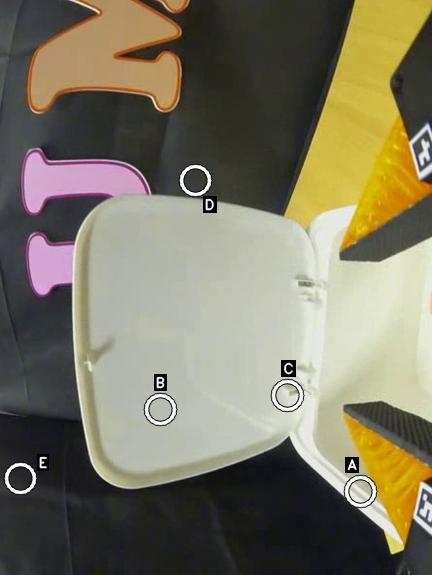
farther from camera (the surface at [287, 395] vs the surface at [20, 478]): The surface at [20, 478]
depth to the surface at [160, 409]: 20.3 centimetres
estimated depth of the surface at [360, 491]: 16.2 centimetres
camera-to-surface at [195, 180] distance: 64.7 centimetres
